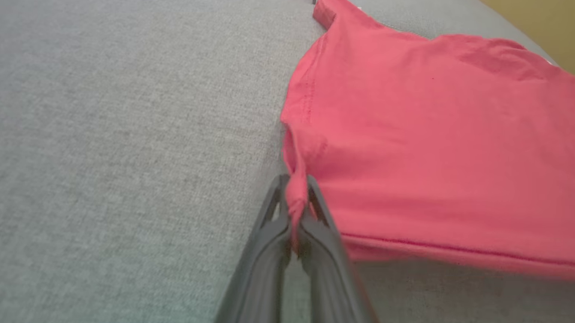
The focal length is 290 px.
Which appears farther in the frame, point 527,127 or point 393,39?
point 393,39

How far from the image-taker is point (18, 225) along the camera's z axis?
109mm

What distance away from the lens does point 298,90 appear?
0.624ft

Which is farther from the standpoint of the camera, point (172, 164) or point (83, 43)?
point (83, 43)

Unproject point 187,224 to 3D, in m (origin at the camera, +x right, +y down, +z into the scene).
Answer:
(-0.042, 0.027, 0.124)

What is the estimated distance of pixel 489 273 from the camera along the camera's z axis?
0.140 meters

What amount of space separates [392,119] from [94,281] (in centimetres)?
18.3

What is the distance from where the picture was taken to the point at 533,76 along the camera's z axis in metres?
0.307

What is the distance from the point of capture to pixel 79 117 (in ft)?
0.477

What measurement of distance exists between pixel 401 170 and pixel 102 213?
148mm

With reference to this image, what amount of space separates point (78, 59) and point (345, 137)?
0.166 m

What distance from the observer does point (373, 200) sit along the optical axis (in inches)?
5.54

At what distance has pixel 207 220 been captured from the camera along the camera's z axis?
0.126 meters

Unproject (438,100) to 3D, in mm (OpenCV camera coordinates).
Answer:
(122, -50, 232)

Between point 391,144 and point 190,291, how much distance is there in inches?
5.27

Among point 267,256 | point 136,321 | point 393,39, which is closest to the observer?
point 267,256

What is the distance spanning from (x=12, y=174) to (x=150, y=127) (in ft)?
0.193

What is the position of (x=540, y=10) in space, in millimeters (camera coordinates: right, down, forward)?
(749, -449, 816)

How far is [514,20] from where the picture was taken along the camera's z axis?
910mm

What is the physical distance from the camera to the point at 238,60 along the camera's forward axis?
20.7 cm

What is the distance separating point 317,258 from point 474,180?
144 mm

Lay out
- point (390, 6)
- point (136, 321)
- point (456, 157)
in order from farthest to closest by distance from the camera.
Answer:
point (390, 6) > point (456, 157) > point (136, 321)

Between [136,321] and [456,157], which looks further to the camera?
[456,157]
